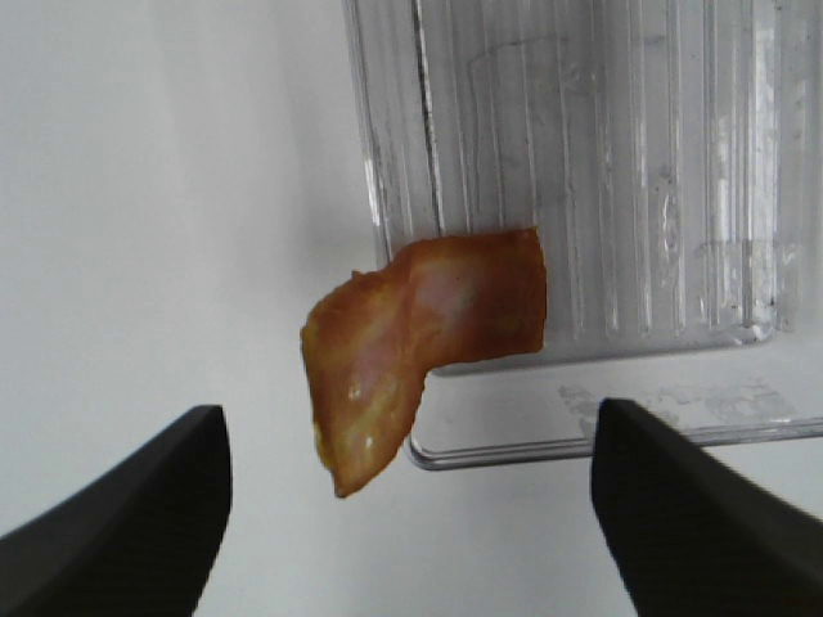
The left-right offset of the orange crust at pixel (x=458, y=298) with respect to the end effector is 0.018 meters right.
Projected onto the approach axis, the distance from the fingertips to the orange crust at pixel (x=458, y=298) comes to 0.091 meters.
